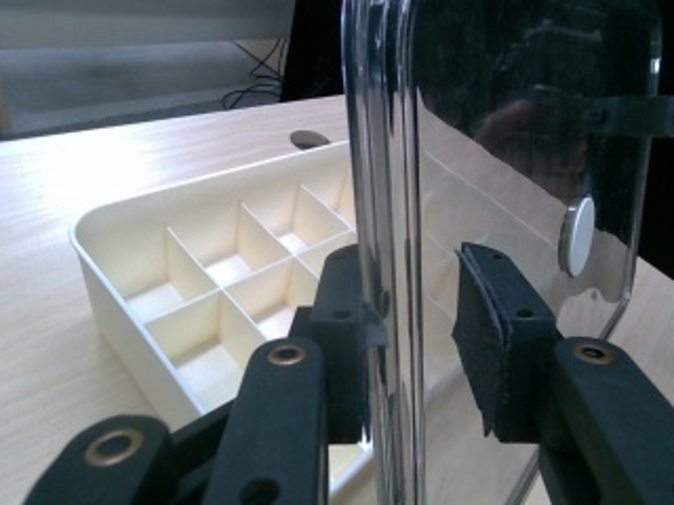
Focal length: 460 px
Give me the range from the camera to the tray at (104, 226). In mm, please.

Depth: 270 millimeters.

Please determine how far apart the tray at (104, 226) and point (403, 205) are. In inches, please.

9.6 inches or so.

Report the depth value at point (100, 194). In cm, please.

The depth is 37.9 centimeters.

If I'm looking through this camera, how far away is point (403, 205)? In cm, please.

I'd estimate 7.2 centimeters.

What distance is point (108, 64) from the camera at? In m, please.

Around 1.782 meters.

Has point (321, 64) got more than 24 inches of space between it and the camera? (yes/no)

yes

